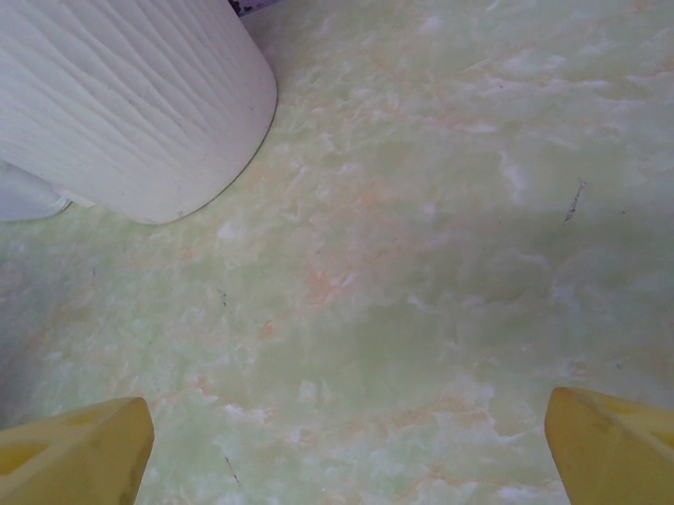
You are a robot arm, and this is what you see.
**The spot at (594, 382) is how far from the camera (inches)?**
7.6in

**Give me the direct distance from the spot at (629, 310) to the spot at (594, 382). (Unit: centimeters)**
3.9cm

